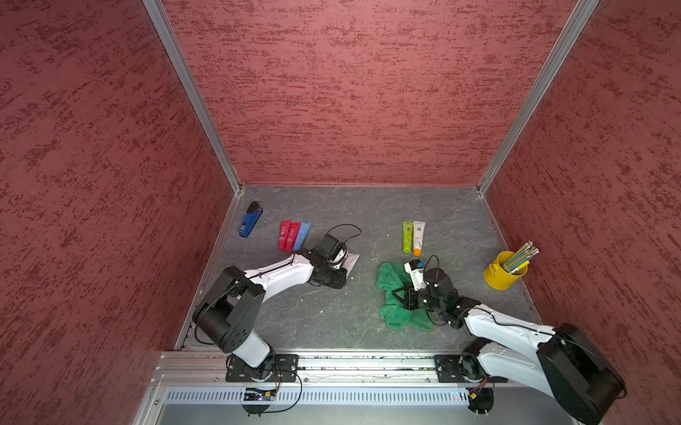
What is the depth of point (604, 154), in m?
0.679
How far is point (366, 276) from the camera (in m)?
0.944
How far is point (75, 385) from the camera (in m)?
0.529
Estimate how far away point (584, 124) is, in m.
0.737
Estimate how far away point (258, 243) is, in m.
1.033
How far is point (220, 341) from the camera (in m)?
0.441
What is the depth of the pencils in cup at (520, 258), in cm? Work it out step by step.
True size: about 11.6 cm
Edges: (507, 271), (534, 246)
Size in pixels = sqrt((534 - 507)^2 + (271 - 246)^2) = 37 px
Focal length: about 260 px
Distance = focal length * true size / size in pixels = 260 * 11.6 / 37 = 81.5 cm
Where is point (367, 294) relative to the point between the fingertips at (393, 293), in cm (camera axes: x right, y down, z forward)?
-8.5, 1.5, 3.2
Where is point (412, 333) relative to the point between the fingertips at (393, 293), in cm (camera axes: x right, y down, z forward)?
5.3, 11.5, -4.6
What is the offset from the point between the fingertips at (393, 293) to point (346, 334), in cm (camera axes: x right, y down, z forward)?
-15.7, 11.6, -5.0
